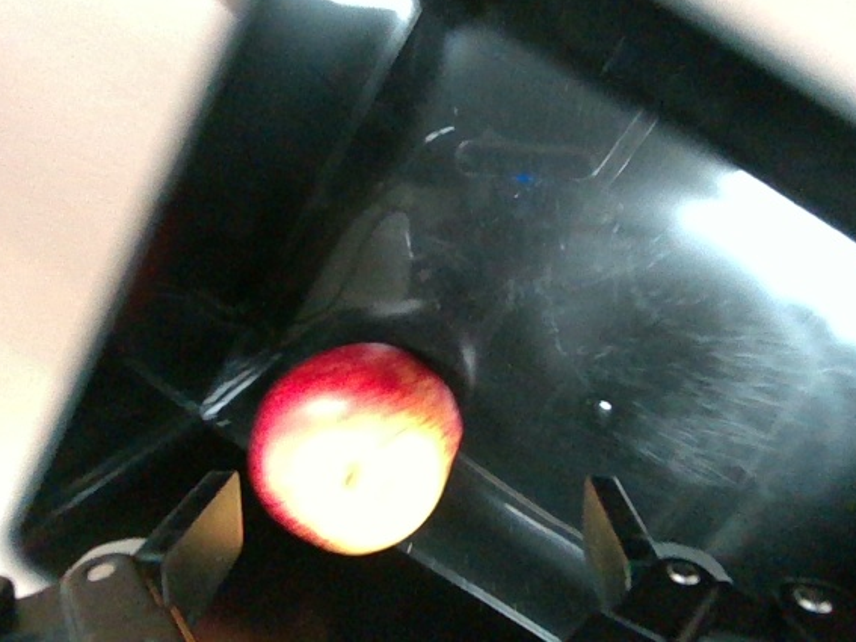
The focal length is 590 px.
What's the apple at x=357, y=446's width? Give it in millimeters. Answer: 75
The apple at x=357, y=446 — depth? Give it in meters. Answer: 0.202
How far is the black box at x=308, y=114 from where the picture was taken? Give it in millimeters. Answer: 205
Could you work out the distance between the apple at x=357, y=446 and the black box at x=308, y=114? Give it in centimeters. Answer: 11.7
